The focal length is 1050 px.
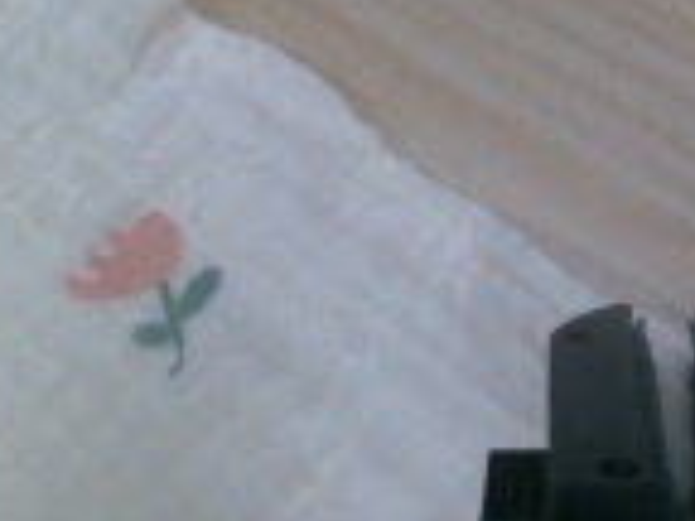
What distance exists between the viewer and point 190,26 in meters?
0.18

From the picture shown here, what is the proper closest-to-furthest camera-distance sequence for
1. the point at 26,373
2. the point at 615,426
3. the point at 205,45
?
the point at 615,426 < the point at 26,373 < the point at 205,45

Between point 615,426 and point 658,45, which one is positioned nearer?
point 615,426

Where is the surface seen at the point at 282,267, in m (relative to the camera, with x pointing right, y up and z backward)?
(-0.008, -0.001, -0.145)

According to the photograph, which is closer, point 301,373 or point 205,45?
point 301,373

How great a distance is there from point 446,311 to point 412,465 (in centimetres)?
3.1

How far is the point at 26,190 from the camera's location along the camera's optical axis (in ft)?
0.56

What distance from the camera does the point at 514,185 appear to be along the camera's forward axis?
0.457 ft

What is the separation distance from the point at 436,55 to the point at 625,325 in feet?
0.25

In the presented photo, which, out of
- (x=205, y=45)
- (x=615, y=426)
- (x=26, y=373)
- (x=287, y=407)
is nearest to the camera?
(x=615, y=426)

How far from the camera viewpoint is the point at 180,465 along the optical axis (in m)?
0.13

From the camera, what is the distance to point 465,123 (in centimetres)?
14.9

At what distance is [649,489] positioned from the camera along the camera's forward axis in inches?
2.75

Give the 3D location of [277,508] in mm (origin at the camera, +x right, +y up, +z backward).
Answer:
(-7, -25, -106)

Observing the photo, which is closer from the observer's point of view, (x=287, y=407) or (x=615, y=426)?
(x=615, y=426)

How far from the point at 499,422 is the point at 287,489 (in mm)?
23

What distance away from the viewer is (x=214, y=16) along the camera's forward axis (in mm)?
182

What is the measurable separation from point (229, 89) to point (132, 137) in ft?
0.05

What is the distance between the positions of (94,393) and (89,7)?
0.08 meters

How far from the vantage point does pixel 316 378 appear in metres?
0.13

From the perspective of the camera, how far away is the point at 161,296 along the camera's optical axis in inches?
5.88

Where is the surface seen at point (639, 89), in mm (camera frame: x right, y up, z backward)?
(40, 24, -141)

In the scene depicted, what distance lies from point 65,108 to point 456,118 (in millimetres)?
66
